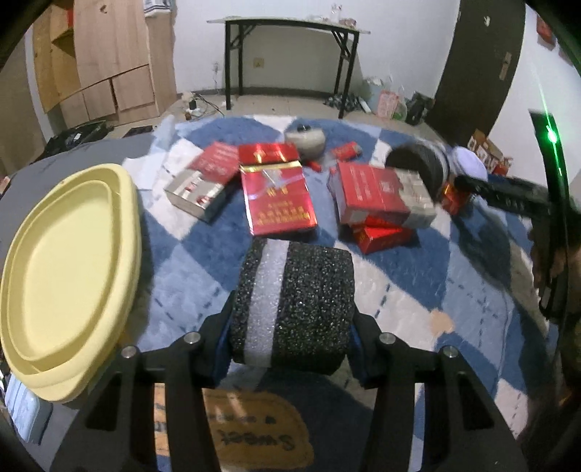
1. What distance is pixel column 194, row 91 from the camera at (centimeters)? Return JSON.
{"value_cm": 156.9}
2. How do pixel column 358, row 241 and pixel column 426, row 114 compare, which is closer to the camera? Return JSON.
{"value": "pixel column 358, row 241"}
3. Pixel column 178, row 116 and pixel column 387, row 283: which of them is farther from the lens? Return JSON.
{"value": "pixel column 178, row 116"}
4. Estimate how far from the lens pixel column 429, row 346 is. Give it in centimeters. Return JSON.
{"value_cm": 14.6}
